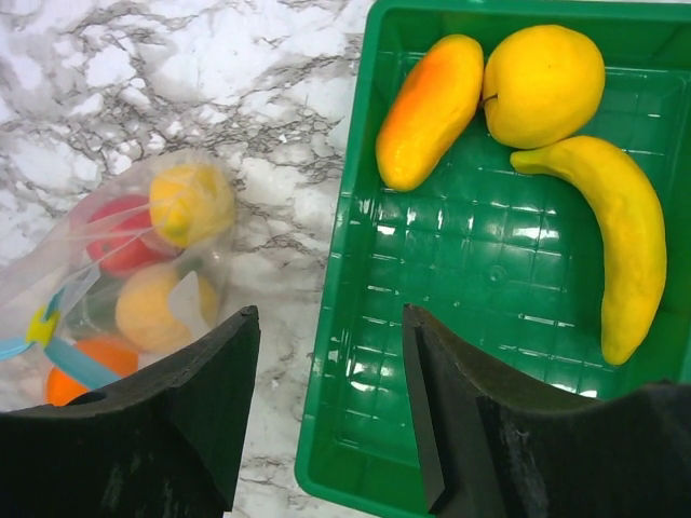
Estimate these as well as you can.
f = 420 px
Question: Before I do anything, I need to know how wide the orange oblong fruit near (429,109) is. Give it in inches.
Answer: I'd say 2.1 in.

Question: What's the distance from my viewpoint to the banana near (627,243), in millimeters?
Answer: Close to 256 mm.

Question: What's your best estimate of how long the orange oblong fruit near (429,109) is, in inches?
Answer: Around 4.6 in long.

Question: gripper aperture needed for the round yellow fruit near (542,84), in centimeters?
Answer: Roughly 7.5 cm.

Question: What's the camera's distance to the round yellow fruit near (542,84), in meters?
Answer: I'd say 0.258 m.

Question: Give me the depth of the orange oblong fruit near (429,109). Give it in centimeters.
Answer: Roughly 29.2 cm from the viewpoint.

